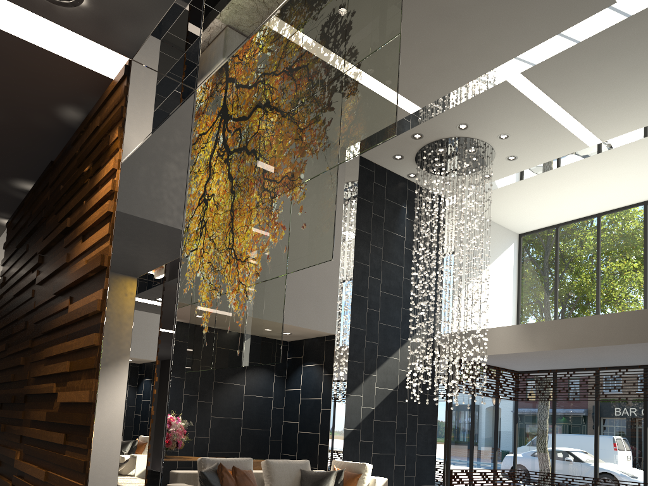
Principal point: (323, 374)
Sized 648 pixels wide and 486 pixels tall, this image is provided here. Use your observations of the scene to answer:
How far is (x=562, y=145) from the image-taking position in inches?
338

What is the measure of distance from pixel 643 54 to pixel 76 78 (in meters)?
6.81

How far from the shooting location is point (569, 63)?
22.1 feet

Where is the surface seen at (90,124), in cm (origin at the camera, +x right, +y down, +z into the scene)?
(-117, -125, 274)

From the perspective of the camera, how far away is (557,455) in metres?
11.1

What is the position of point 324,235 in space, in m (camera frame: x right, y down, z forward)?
(0.00, -0.81, 3.19)

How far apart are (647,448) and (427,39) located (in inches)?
306

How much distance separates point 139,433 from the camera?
7.58 ft

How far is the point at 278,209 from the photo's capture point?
3.61 meters

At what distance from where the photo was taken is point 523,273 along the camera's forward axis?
40.0 ft

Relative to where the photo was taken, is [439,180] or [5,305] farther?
[439,180]

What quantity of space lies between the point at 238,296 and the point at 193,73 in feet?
5.46

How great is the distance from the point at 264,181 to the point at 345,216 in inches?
213

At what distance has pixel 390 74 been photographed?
2892mm

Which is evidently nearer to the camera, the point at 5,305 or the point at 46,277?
the point at 46,277

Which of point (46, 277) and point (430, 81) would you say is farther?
point (430, 81)

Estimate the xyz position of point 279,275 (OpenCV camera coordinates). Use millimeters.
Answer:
(-287, -634, 3510)

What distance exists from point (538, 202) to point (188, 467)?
822 cm

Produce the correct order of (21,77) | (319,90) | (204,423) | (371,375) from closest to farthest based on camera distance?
(21,77)
(319,90)
(204,423)
(371,375)

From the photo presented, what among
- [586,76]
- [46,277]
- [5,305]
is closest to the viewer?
[46,277]

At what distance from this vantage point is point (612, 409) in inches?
409

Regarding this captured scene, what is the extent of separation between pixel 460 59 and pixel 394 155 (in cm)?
247

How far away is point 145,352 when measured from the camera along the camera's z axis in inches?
92.2
